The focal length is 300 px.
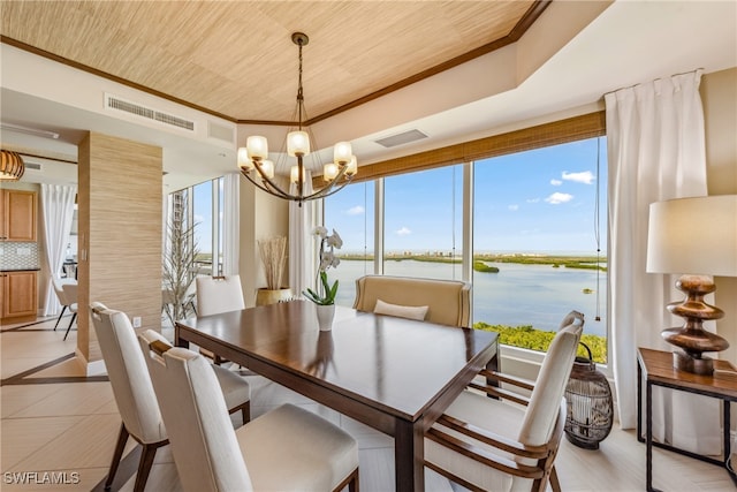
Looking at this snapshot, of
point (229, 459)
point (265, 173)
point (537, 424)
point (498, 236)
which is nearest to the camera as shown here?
point (229, 459)

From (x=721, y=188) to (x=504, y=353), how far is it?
1883 mm

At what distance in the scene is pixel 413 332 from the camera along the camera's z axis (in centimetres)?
186

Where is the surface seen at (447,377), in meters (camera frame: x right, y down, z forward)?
(0.32, 0.54, 1.22)

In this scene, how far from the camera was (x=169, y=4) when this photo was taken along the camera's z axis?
5.91 ft

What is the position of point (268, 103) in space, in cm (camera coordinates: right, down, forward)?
(-103, -148, 306)

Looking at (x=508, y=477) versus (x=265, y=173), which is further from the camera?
(x=265, y=173)

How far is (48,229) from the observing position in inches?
208

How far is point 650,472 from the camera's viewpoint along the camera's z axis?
1.54 meters

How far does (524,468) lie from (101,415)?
2861 mm

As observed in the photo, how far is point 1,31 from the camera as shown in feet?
6.65

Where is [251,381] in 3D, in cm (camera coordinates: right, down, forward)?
(-110, 128, 280)

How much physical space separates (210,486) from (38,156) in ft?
18.9

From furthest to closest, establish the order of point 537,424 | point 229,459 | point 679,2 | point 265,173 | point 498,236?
point 498,236 > point 265,173 > point 679,2 > point 537,424 > point 229,459

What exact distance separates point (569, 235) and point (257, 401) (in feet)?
9.77

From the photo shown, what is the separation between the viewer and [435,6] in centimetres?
183

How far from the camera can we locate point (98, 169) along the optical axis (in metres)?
2.96

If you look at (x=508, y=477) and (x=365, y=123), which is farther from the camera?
(x=365, y=123)

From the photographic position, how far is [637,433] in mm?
1915

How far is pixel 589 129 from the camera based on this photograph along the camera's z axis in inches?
91.3

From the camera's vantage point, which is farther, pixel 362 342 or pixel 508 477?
pixel 362 342

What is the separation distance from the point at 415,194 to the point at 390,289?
1.27m

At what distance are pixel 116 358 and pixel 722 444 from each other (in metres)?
3.30
